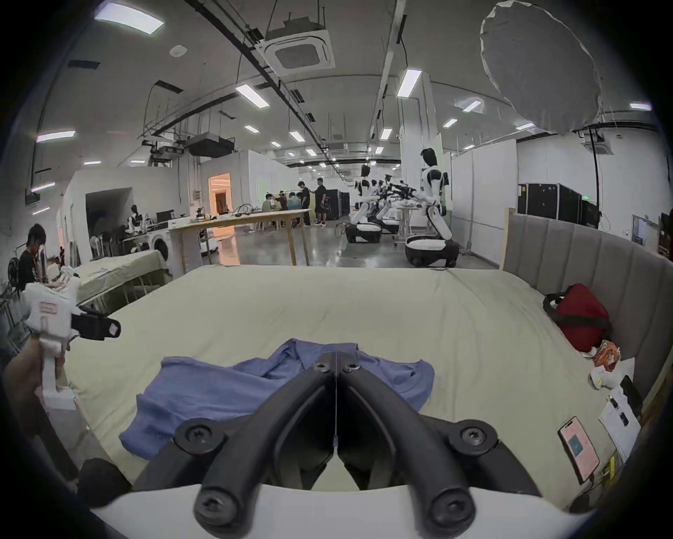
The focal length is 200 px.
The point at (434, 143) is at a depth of 283 centimeters.
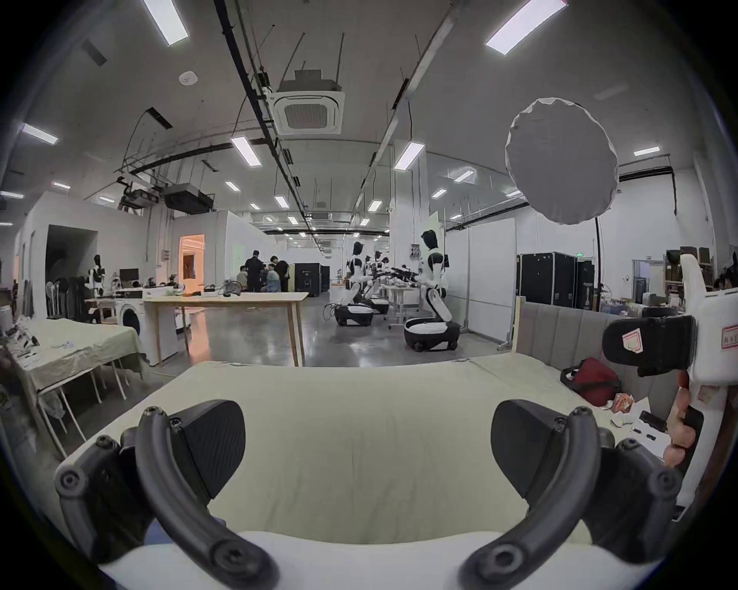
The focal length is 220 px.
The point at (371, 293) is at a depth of 528 centimeters.
